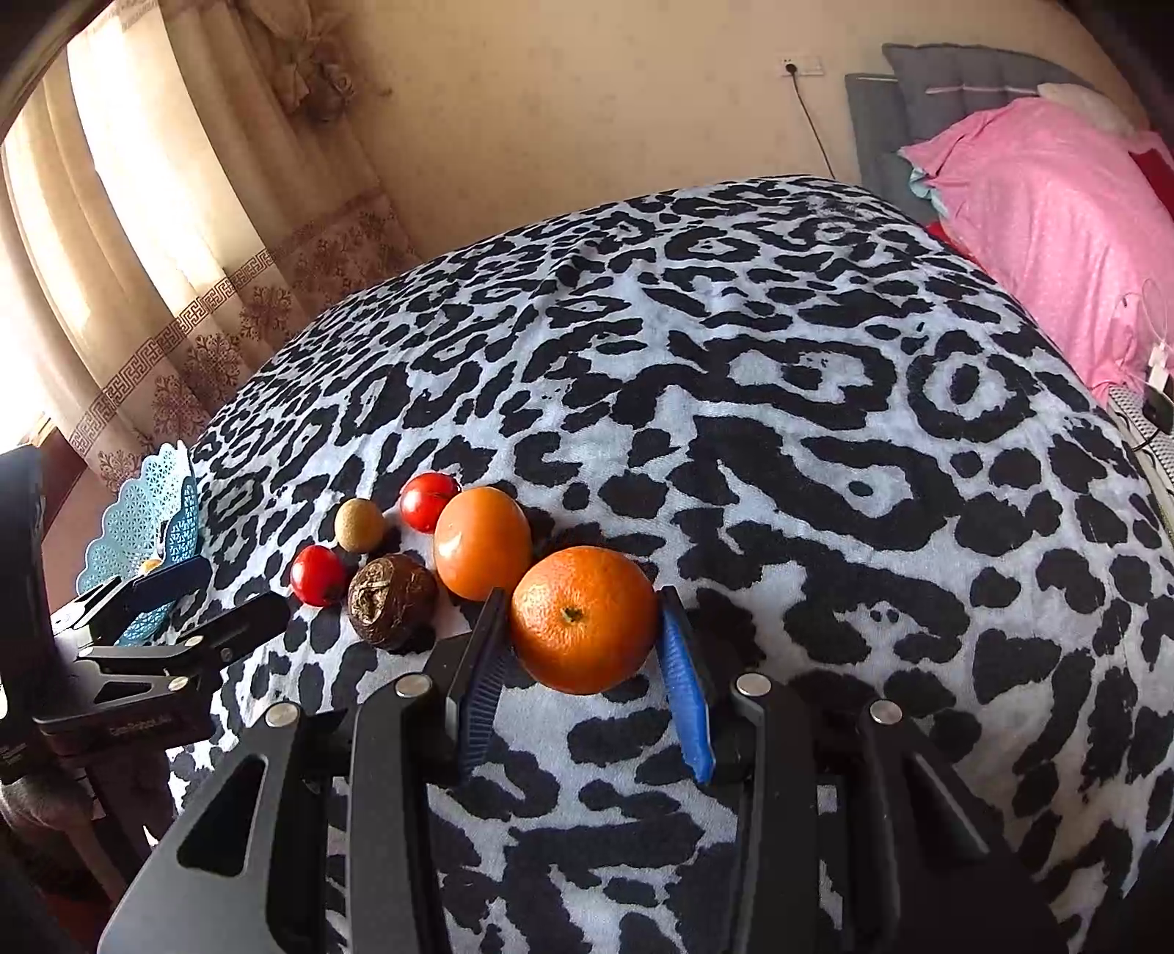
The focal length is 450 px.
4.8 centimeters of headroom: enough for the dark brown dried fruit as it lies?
Yep.

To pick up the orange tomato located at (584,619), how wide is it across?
About 3.6 centimeters.

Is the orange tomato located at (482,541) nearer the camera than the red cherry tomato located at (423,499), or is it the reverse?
The orange tomato.

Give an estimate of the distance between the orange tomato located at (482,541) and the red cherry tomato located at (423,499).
About 5.3 centimeters.

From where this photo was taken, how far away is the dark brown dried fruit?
About 15.5 centimeters.

